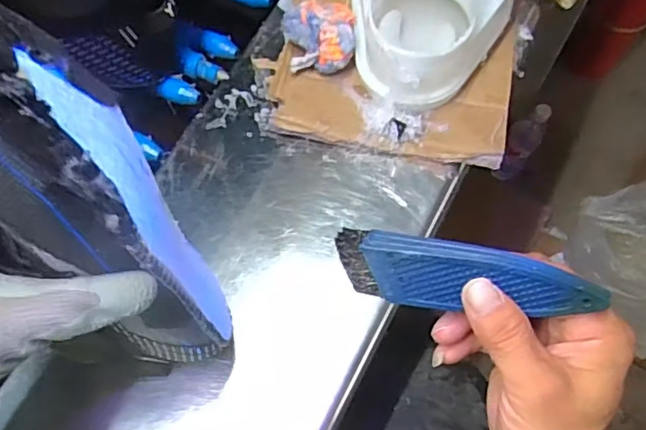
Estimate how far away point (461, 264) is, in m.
0.282
